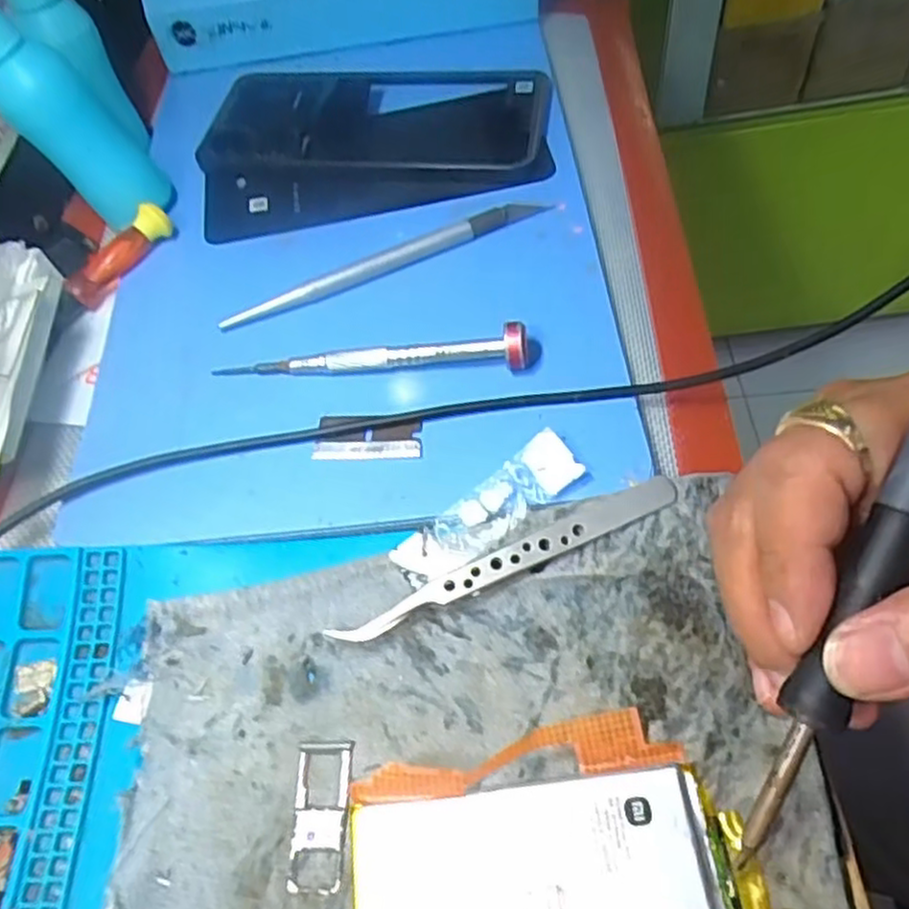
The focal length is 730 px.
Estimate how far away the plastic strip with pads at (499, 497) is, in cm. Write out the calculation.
Edge pixels: (407, 577), (569, 448)
Actual size across the view: about 6.8 cm
Size in pixels = sqrt((569 - 407)^2 + (577 - 448)^2) = 207 px
Distance from the camera = focal length * actual size / size in pixels = 730 * 6.8 / 207 = 24.0 cm
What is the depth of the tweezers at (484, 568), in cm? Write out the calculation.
Edge pixels: (333, 639), (674, 481)
Actual size across the view: about 11.9 cm
Size in pixels = sqrt((674 - 333)^2 + (639 - 481)^2) = 376 px
Distance from the camera = focal length * actual size / size in pixels = 730 * 11.9 / 376 = 23.1 cm
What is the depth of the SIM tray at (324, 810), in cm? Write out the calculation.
Edge pixels: (327, 742), (313, 894)
Actual size across the view: about 4.3 cm
Size in pixels = sqrt((327 - 313)^2 + (894 - 742)^2) = 153 px
Distance from the camera = focal length * actual size / size in pixels = 730 * 4.3 / 153 = 20.5 cm
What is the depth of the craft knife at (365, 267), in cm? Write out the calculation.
Edge pixels: (219, 328), (535, 203)
Actual size across the view: about 14.4 cm
Size in pixels = sqrt((535 - 219)^2 + (328 - 203)^2) = 340 px
Distance from the camera = focal length * actual size / size in pixels = 730 * 14.4 / 340 = 30.9 cm
